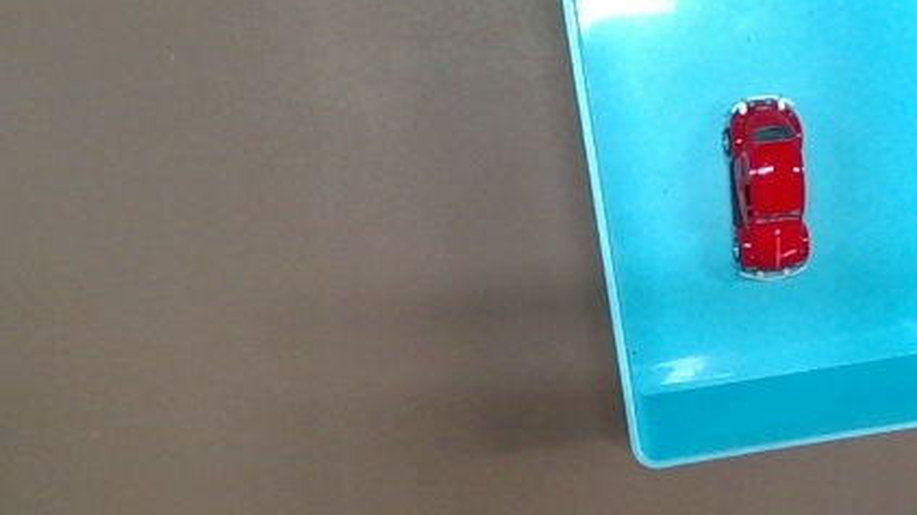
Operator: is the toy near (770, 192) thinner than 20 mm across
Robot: no
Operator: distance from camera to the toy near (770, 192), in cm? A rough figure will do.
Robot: Maybe 51 cm.
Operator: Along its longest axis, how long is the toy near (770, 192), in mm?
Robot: My estimate is 109 mm.
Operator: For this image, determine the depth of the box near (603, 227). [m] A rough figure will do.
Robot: 0.47 m.
